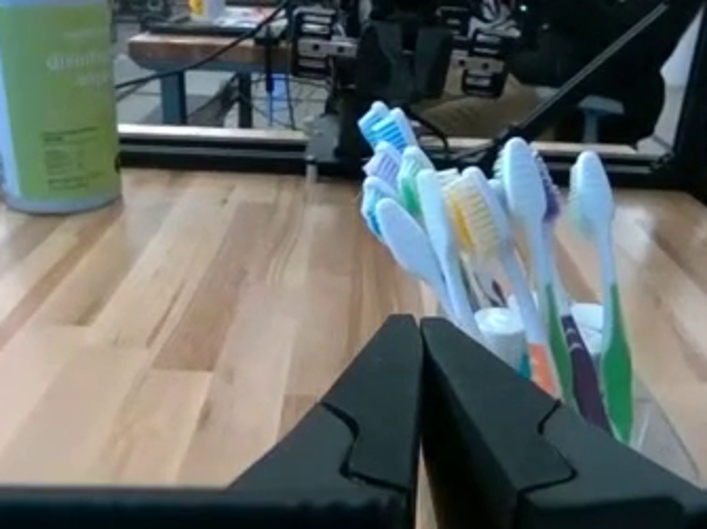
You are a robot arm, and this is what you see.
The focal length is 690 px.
Where along the depth axis is the surface at x=629, y=209, counting from the camera in metres? Leave out the unit. Answer: 0.570
Where along the depth axis is the surface at x=104, y=367, counting from the camera in metres? Leave out the unit. Answer: 0.351
Depth of the surface at x=653, y=310 from the viewer in metres? Leave out the unit. Answer: 0.426
Is the surface at x=220, y=342 less than 0.6 meters from the camera? Reply YES or NO. Answer: YES
